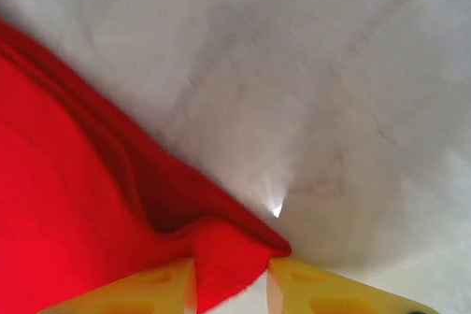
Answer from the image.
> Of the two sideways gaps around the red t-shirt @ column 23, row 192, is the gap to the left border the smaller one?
yes
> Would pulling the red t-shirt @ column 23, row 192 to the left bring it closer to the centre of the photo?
no
